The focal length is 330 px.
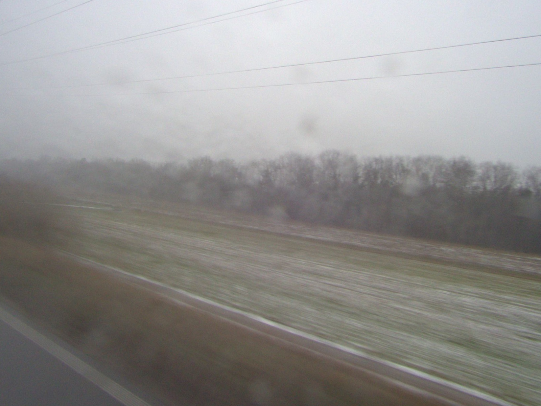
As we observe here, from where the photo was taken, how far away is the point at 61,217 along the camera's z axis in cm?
1314

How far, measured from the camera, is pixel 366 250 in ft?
157

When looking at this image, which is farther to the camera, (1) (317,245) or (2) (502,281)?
(1) (317,245)

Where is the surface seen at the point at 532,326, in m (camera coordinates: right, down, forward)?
(14.93, 6.75, 18.12)

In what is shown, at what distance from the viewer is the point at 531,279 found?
3737cm

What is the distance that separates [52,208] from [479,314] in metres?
22.7

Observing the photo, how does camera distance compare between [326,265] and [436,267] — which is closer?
[326,265]

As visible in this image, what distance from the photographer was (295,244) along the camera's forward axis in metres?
46.6

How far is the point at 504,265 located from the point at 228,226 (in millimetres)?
44866

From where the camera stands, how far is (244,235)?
5036cm

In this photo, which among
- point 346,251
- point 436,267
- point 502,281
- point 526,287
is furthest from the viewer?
point 346,251

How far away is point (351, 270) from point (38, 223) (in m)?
24.0

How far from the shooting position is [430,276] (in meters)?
31.0

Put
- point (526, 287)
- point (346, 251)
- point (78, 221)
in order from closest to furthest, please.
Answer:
1. point (78, 221)
2. point (526, 287)
3. point (346, 251)

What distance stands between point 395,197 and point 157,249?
30.3 m

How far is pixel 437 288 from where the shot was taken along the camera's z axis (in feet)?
85.1

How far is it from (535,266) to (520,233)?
3392 centimetres

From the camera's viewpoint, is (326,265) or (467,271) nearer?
(326,265)

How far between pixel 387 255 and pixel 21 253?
4494 cm

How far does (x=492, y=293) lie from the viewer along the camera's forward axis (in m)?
25.9

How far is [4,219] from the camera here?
40.3 feet

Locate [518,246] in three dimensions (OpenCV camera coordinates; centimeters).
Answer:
(5933, 994, 7668)

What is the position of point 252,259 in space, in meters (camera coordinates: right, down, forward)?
(-1.60, 4.93, 30.23)
